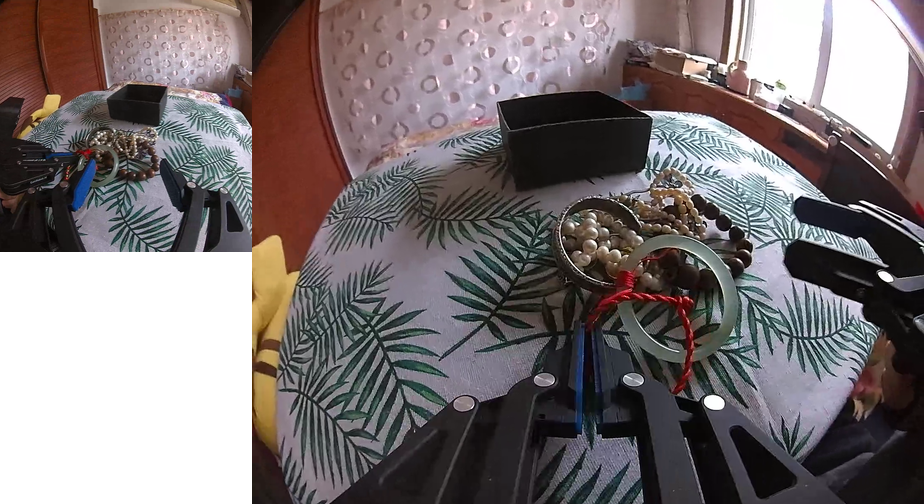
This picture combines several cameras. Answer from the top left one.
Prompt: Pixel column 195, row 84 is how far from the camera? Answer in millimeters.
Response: approximately 1757 millimeters

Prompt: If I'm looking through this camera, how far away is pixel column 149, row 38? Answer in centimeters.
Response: approximately 162.2 centimeters

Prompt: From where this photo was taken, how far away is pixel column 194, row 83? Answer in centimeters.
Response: approximately 174.3 centimeters

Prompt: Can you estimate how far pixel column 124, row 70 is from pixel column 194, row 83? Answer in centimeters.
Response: approximately 132.9 centimeters

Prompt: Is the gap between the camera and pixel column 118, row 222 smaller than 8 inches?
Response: yes

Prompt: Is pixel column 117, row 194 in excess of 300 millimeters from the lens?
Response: no

